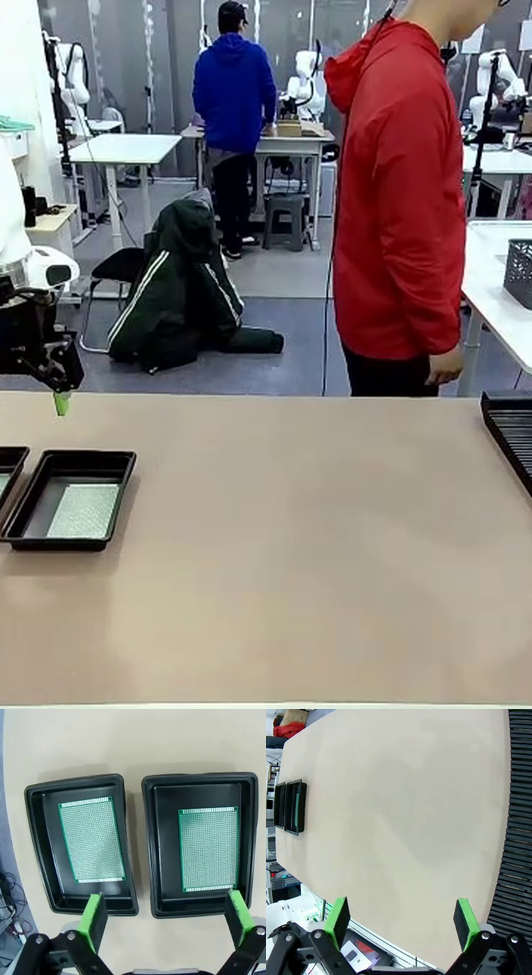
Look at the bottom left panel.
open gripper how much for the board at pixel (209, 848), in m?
I'd put it at 0.081 m.
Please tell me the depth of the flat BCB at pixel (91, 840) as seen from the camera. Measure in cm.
About 29.9 cm.
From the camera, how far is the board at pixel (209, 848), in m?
Close to 0.303 m.
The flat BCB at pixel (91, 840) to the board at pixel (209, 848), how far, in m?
I get 0.161 m.
